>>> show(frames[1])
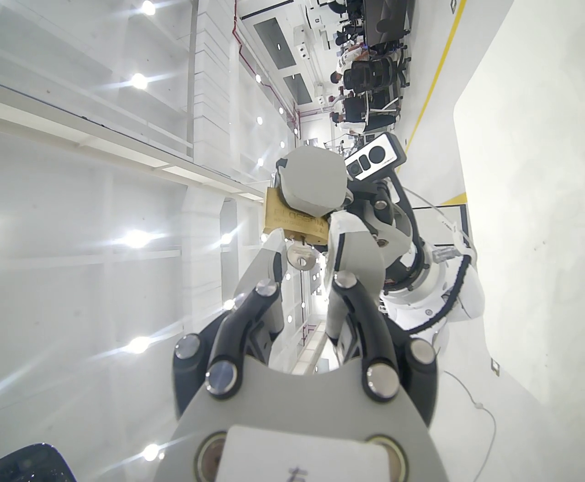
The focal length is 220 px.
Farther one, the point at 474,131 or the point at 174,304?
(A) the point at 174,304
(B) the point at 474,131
(A)
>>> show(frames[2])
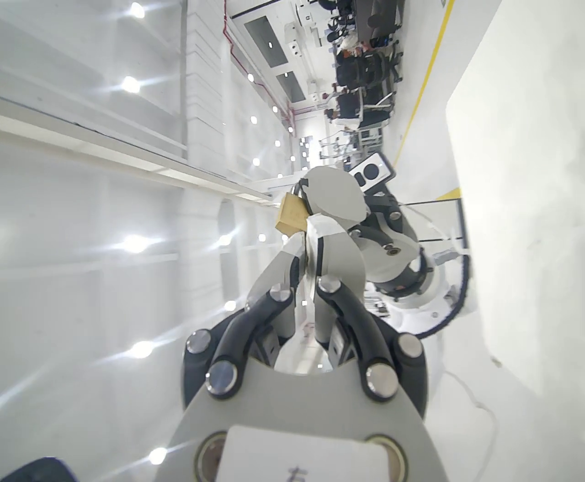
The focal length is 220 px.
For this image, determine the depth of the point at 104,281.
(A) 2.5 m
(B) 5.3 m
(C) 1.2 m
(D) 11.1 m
(A)
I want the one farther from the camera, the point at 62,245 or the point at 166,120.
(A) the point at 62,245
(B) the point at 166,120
(B)
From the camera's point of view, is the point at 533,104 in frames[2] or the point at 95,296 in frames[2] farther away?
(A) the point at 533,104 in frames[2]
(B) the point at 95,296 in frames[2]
(B)
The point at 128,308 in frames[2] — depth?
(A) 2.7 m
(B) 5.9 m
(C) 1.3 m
(A)
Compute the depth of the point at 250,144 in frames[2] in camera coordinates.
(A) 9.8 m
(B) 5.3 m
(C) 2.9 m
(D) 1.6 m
(B)
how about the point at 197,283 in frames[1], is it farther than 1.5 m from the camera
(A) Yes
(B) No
(A)
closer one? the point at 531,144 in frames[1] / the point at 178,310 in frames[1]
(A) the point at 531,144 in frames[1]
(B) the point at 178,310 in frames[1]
(A)
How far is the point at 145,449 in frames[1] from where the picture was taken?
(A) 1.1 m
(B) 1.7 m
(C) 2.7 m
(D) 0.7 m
(C)
